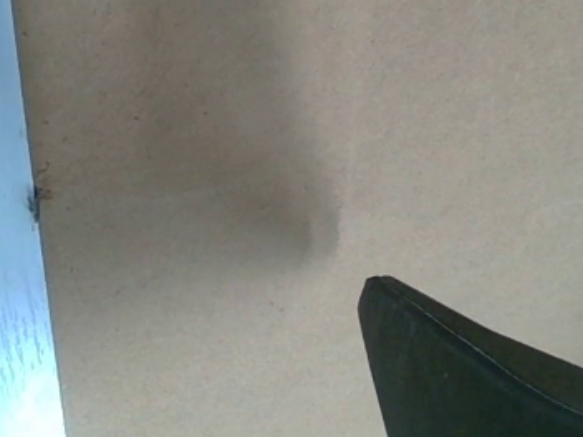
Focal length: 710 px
How far from the camera would you say point 365,118 is? Report lengths in cm.
17.0

How distant is point 580,316 from point 365,118? Report lengths in cm.
12.5

Point 413,249 and point 580,316: which of them is farther from the lens?
point 580,316

